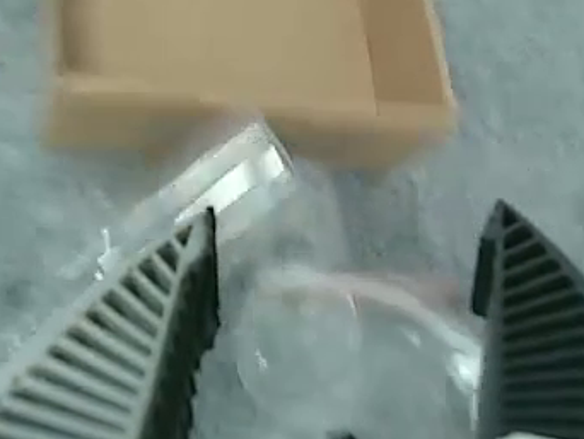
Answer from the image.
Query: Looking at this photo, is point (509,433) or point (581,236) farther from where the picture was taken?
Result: Point (581,236), by depth.
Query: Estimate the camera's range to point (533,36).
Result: Depth: 0.449 m.
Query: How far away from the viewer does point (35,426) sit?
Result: Roughly 0.091 m from the viewpoint.
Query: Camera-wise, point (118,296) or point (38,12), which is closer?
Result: Point (118,296), I think.
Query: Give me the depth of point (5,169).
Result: Somewhere near 0.307 m.
